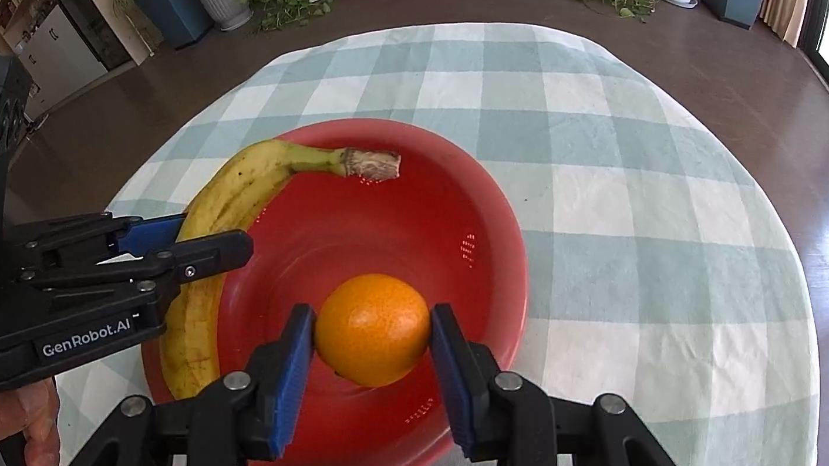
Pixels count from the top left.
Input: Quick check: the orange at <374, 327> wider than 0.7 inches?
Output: Yes
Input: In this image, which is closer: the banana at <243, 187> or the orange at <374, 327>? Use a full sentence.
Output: Of the banana at <243, 187> and the orange at <374, 327>, the lower depth value goes to the orange.
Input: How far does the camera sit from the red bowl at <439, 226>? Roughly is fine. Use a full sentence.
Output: The z-distance from the camera to the red bowl at <439, 226> is 7 inches.
